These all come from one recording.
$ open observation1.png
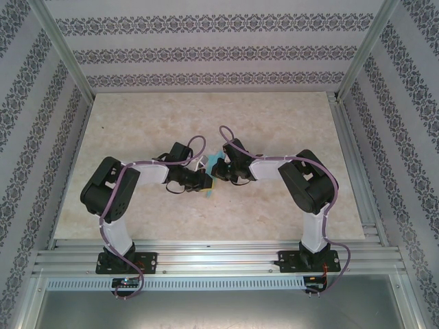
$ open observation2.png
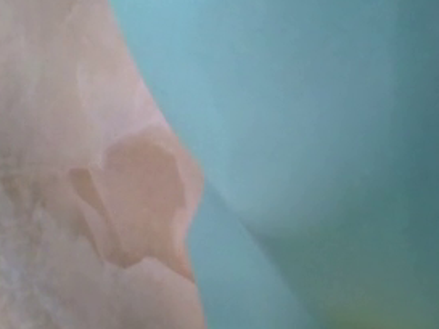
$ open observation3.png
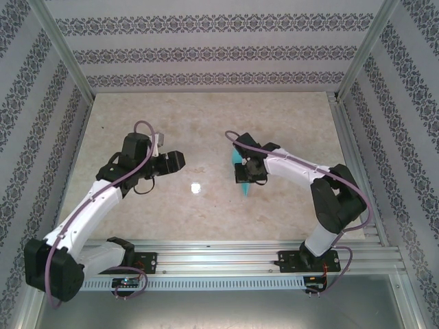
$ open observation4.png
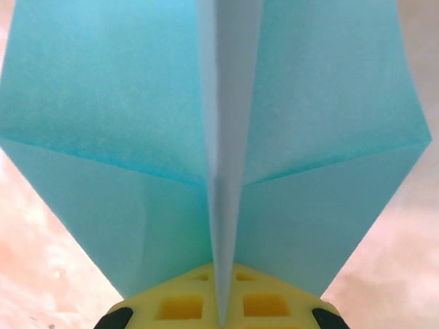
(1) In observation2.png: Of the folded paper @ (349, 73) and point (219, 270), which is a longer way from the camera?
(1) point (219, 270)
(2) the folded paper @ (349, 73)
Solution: 1
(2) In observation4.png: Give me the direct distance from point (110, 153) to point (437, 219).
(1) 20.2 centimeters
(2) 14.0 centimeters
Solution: 2
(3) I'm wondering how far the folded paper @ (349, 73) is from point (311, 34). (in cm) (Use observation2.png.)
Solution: 0.7 centimeters
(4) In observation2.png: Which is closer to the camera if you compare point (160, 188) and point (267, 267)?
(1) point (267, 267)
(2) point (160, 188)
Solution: 1
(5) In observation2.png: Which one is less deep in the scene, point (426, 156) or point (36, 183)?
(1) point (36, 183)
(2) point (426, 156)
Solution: 2
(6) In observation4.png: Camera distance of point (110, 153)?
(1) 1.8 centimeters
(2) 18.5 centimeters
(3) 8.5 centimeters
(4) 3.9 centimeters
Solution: 3
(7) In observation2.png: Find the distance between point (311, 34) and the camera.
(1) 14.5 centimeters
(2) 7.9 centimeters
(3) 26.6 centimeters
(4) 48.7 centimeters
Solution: 2
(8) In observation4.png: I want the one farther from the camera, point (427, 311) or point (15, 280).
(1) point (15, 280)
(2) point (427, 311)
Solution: 1
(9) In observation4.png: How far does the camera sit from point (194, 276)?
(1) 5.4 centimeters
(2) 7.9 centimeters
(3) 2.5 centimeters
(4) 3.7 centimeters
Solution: 2
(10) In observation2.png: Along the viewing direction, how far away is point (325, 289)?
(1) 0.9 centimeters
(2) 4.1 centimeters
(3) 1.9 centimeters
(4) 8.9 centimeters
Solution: 4
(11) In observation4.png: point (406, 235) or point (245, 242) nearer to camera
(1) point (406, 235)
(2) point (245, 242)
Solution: 2
